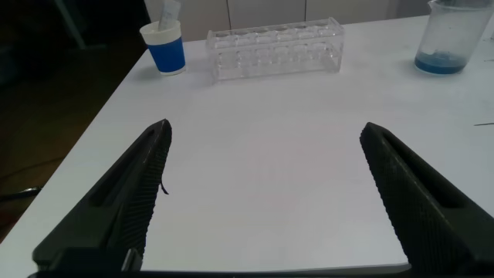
how wide is the cup at pixel (164, 41), more than 130 millimeters?
A: Yes
B: No
B: No
Along the viewing direction, how far away is the cup at pixel (164, 41)?
A: 258 millimeters
B: 142 millimeters
C: 467 millimeters
D: 78 millimeters
C: 467 millimeters
Please tell me how long the cup at pixel (164, 41) is.
A: 40 millimeters
B: 87 millimeters
B: 87 millimeters
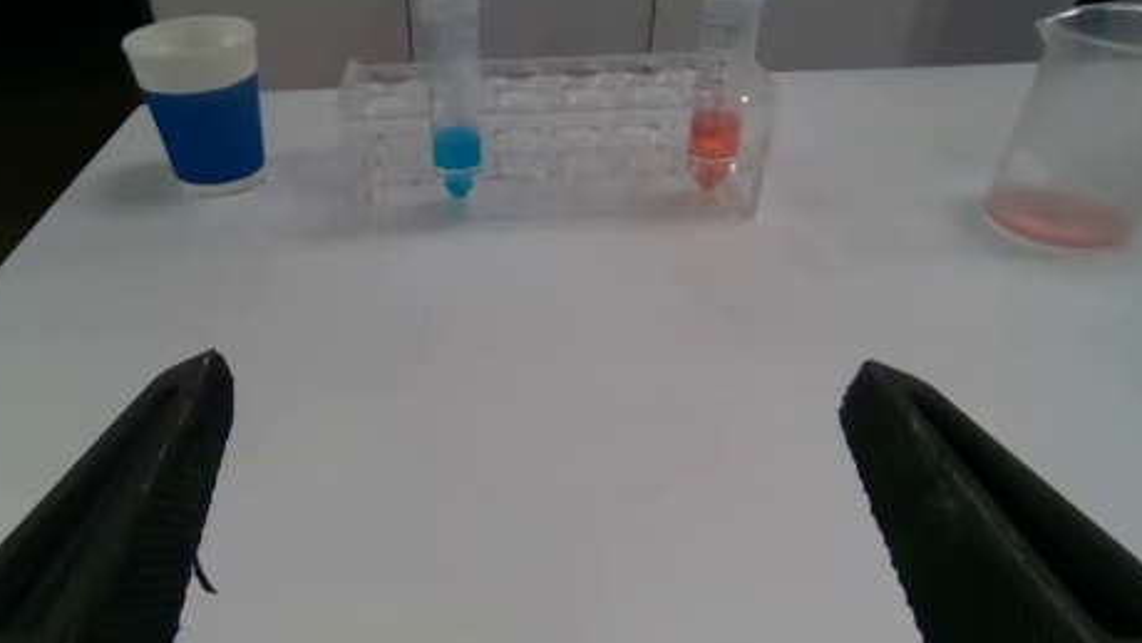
how wide is the blue-and-white paper cup, more than 30 millimeters?
A: Yes
B: No
A: Yes
Along the viewing direction, how far away is the blue-and-white paper cup?
A: 744 millimeters
B: 272 millimeters
C: 1232 millimeters
D: 450 millimeters
D: 450 millimeters
Please tell me how long the blue-and-white paper cup is.
A: 59 millimeters
B: 106 millimeters
B: 106 millimeters
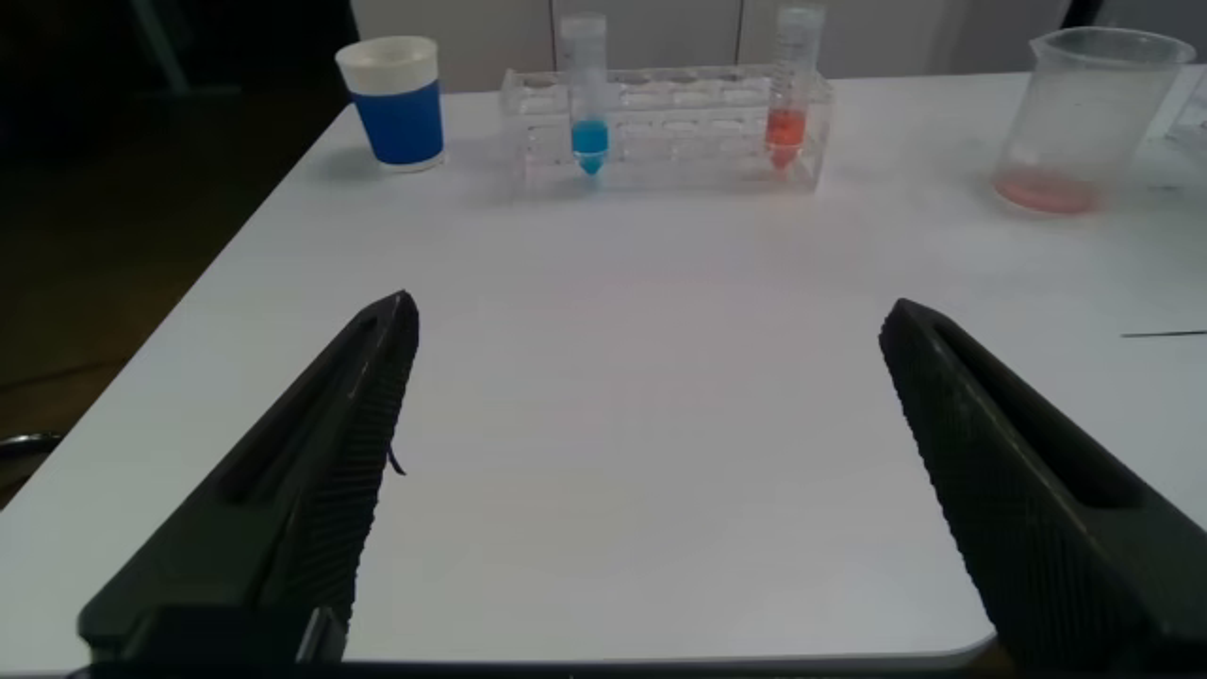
Along the viewing direction, how far away is the blue-and-white paper cup?
A: 734 millimeters
B: 449 millimeters
B: 449 millimeters
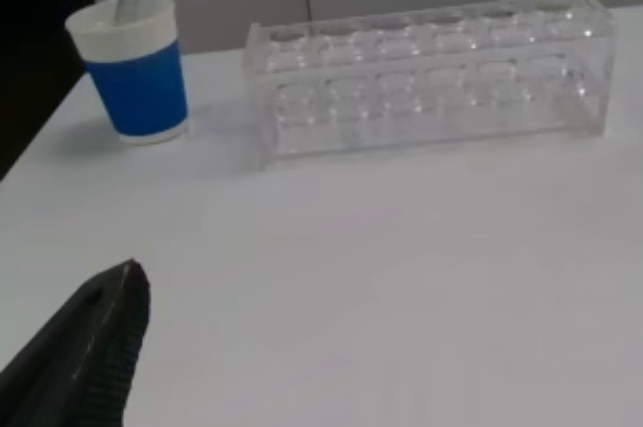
Along the viewing direction, how far away is the cup at pixel (132, 55)?
A: 814 millimeters
B: 472 millimeters
C: 1403 millimeters
B: 472 millimeters
